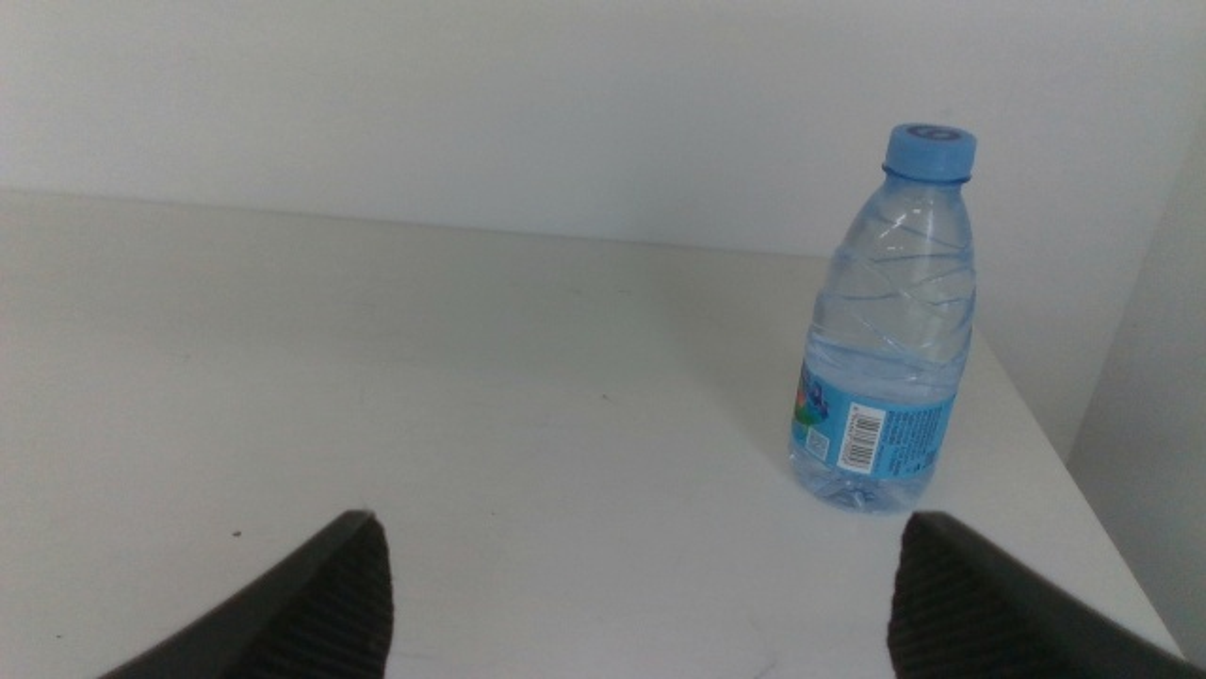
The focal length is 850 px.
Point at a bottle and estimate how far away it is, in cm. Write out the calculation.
Location: (890, 331)
Edge pixels: (849, 507), (938, 127)
Size in pixels = sqrt((938 - 849)^2 + (507 - 127)^2) = 390 px
Real size ≈ 16.7 cm
Depth = focal length * real size / size in pixels = 850 * 16.7 / 390 = 36.4 cm
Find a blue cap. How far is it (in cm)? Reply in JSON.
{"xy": [931, 149], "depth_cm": 31.7}
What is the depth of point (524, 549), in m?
0.355
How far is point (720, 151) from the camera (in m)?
0.623
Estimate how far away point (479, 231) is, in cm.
64.4
